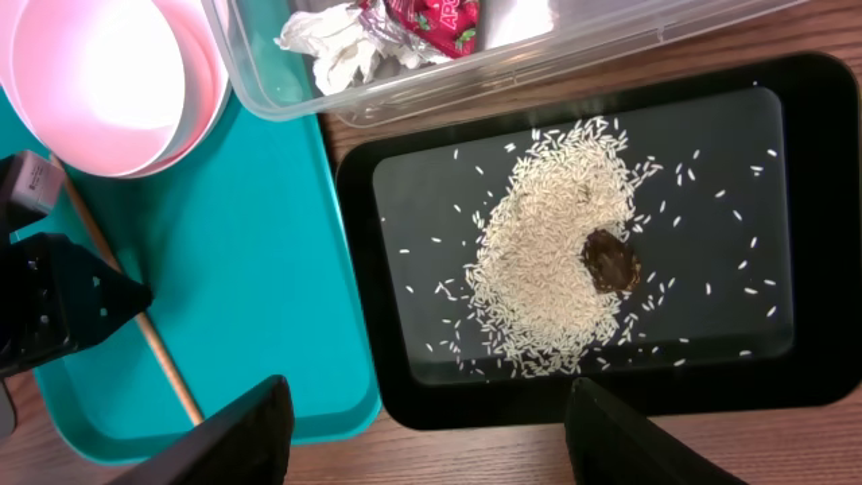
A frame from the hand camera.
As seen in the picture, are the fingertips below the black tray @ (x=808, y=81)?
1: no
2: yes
2
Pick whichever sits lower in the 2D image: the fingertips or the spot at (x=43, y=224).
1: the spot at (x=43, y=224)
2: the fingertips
2
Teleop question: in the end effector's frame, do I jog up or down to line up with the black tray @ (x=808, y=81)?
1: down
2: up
2
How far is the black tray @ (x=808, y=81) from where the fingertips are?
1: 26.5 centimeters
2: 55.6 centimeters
1
